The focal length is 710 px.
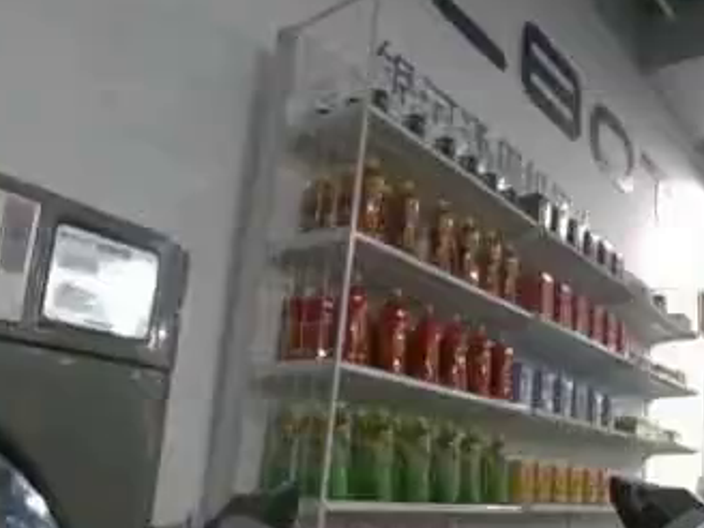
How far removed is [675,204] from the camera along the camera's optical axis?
4.58m

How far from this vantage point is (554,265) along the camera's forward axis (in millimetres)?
2613

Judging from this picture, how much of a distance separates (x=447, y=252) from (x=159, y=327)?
4.754 ft

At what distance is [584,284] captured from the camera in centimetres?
280.9

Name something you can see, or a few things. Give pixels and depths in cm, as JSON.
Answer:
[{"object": "bottle shelf", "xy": [441, 350], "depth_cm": 202.3}]

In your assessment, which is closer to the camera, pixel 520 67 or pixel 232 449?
pixel 232 449

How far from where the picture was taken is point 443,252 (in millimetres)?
2069

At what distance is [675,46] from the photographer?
422.2 cm

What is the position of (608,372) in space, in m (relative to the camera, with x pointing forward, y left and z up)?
(3.077, -1.155, -0.485)

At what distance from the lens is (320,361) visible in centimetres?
165.1

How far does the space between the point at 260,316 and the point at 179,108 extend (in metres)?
0.58

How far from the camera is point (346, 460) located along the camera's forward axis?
170.4cm

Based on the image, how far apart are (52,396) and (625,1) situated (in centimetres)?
454.2

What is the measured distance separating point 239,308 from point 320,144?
0.49 m

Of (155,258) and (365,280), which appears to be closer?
(155,258)

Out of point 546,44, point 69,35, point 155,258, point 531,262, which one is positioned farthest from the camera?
point 546,44

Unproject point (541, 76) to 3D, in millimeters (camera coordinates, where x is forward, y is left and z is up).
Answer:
(3420, -915, 896)

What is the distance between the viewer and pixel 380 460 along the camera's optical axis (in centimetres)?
175.9
